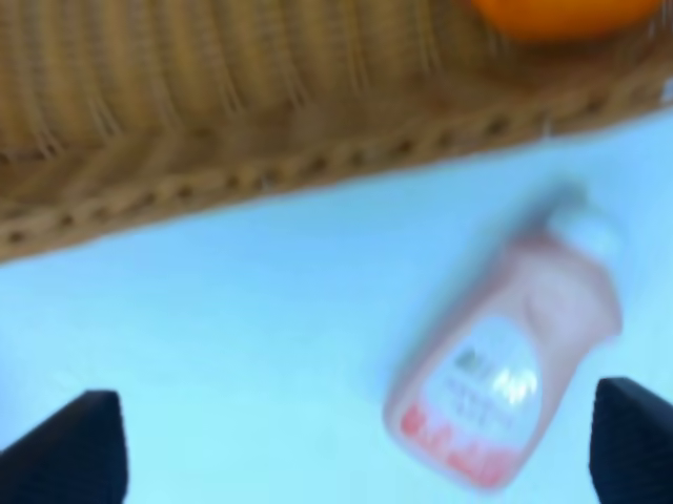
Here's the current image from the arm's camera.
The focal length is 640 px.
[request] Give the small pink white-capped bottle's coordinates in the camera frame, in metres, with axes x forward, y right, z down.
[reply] (0.223, 0.047, 0.054)
